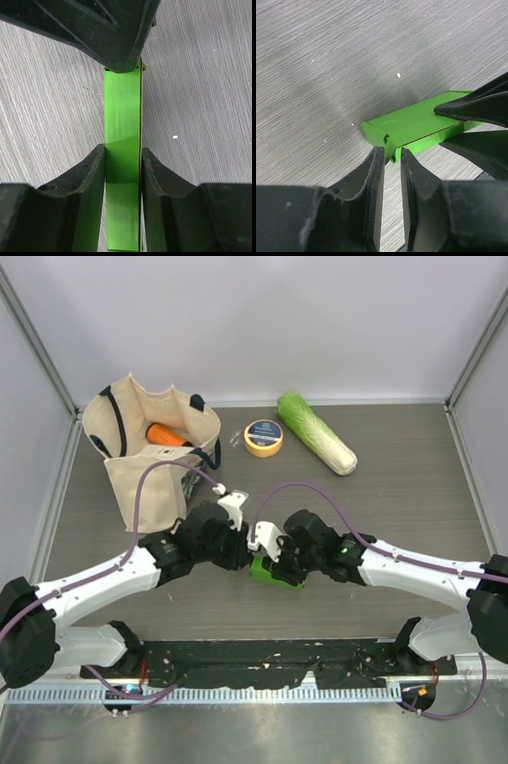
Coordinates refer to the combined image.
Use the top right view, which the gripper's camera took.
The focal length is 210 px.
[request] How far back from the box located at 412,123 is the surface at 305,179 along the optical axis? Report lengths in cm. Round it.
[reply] 4
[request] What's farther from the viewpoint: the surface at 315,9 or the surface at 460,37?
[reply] surface at 460,37
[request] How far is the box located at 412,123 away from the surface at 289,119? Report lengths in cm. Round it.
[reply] 13
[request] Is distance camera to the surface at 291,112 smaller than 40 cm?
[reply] Yes
